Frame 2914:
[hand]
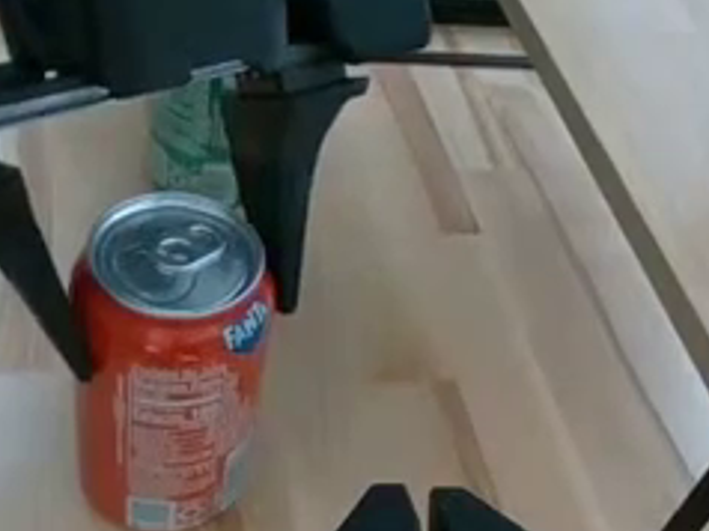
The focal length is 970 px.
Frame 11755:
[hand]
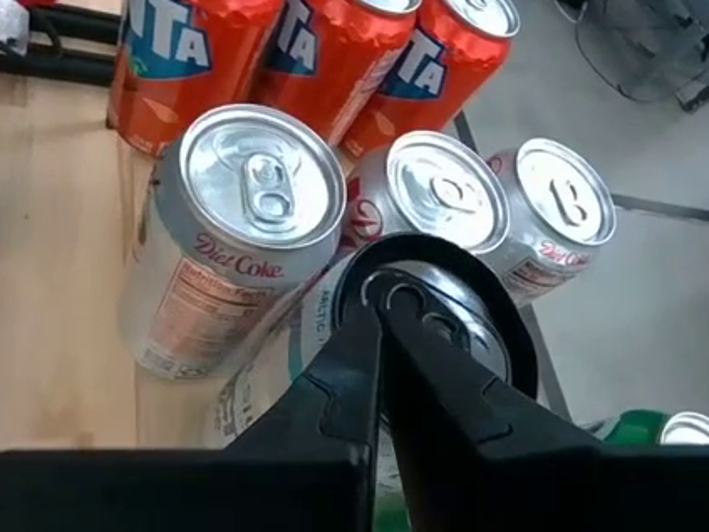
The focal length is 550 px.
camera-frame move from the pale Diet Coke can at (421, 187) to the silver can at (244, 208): 2.3 inches left, 0.4 inches down and 1.4 inches back
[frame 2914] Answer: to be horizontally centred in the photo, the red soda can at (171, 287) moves right.
